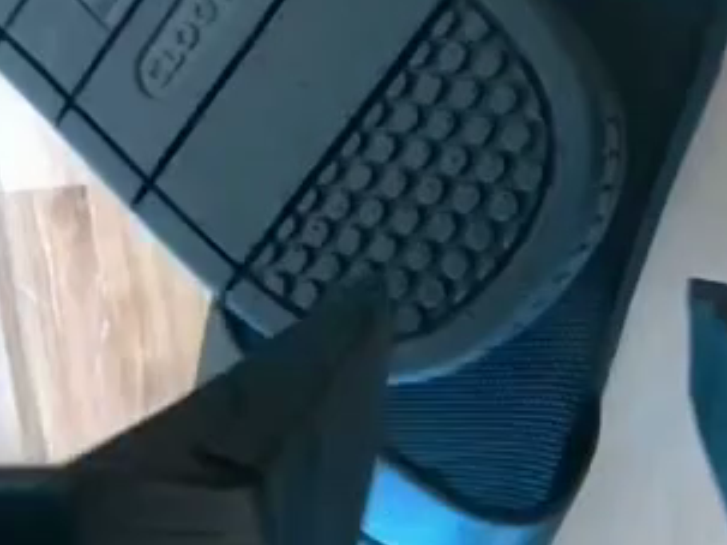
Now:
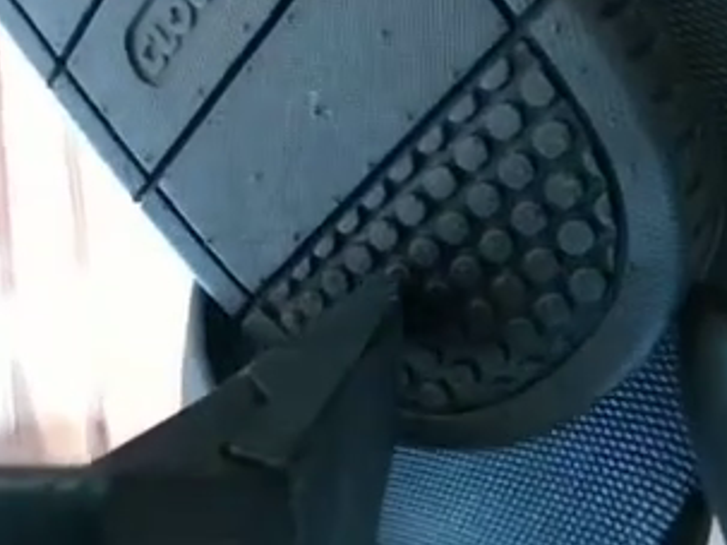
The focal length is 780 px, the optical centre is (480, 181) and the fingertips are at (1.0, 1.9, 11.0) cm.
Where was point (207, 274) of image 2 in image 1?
[198, 259]
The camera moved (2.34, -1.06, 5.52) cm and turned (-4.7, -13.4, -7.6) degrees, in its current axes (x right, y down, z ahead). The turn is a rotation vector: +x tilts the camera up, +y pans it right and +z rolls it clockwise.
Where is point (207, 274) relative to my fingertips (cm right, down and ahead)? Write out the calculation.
In image 1: (198, 259)
Lens distortion: small
With the camera's turn undone = (198, 259) rotated by (4.7, 13.4, 7.6) degrees = (388, 168)
Parallax in x = 388 - 207 = 181 px
Pixels from centre = 388 - 480 = -92 px
Depth = (focal length * move right - pixels from centre * move ahead) / parallax = (780 * 2.34 - (-92) * 5.52) / 181 = (1825.2 - (-507.84)) / 181 = 2333.04 / 181 = 12.9 cm
Right of the camera = (x - centre x) * depth / focal length = (207 - 480) * 12.9 / 780 = -4.5 cm
Down from the camera = (y - centre y) * depth / focal length = (274 - 181) * 12.9 / 780 = 1.5 cm
From the fingertips = (right, down, depth) - fingertips = (-4.5, 1.5, 12.9) - (1.0, 1.9, 11.0) = (-5.5, -0.4, 1.9) cm
Between the fingers? no
